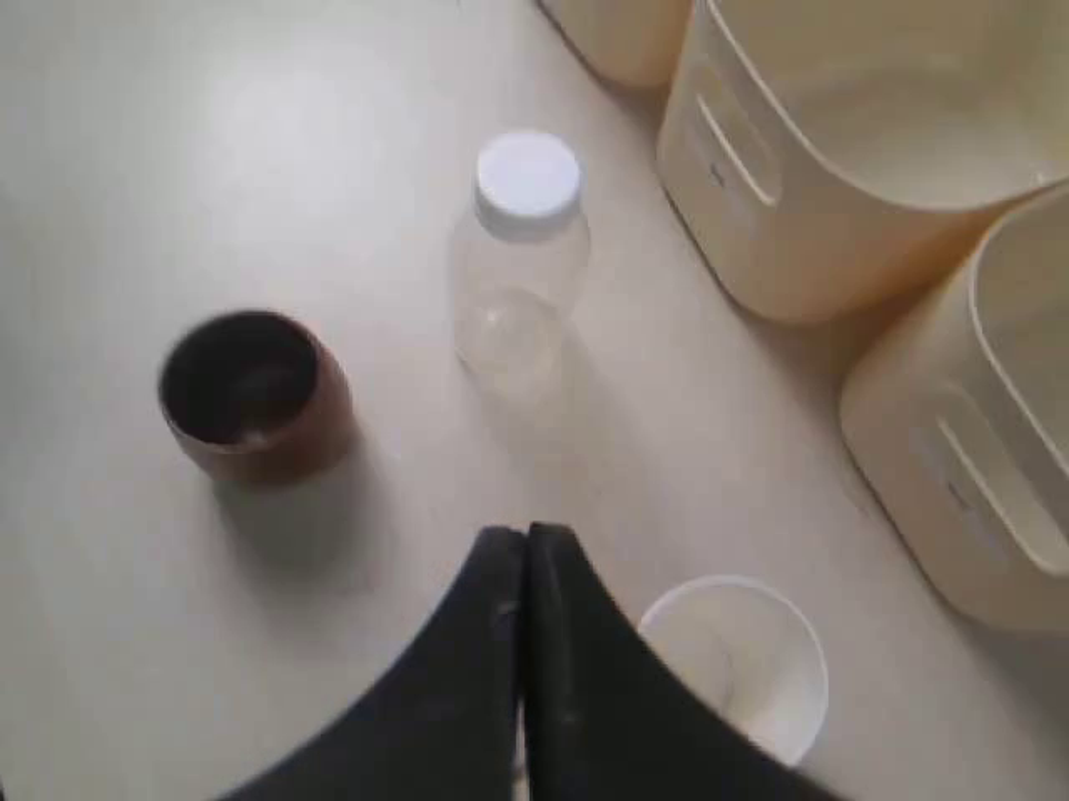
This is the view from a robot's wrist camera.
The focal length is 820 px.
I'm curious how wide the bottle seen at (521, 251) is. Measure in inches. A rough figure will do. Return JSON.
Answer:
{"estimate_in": 2}
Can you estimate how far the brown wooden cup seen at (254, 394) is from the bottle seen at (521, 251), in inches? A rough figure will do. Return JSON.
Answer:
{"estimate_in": 6}
